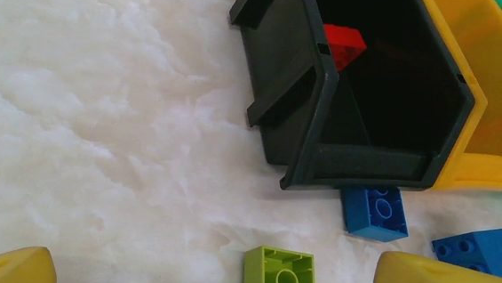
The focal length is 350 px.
- From the point of view of a person staring straight into this camera, is the black bin seen at [378, 123] toward their right or left?
- Left.
- Does hugging the left side of the frame give more or less clearance from the black bin seen at [378, 123] than hugging the right side?
- More.
